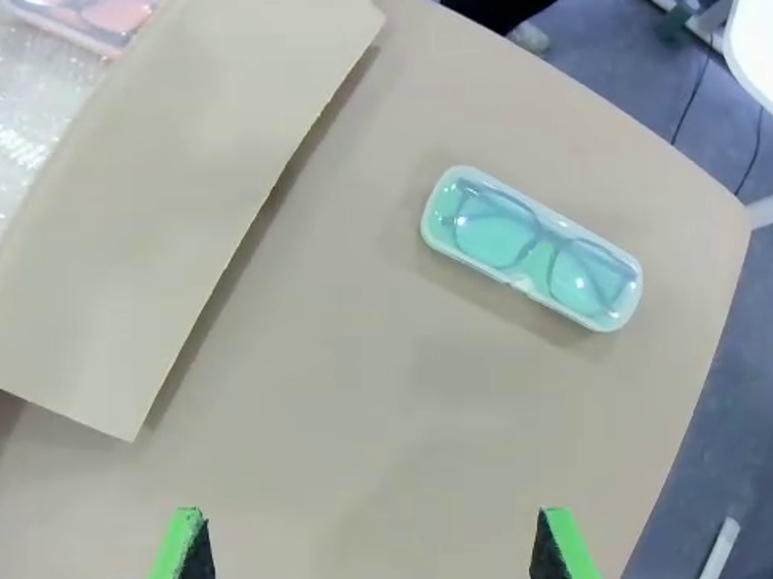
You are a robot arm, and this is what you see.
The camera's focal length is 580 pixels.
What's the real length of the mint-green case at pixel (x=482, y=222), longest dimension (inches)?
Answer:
close to 6.3 in
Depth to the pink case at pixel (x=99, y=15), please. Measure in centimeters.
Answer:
31.5 cm or so.
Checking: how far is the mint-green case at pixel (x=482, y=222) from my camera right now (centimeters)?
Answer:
Somewhere near 37.0 cm.
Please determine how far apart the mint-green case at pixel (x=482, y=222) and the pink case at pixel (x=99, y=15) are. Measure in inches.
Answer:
They're about 12.7 in apart.
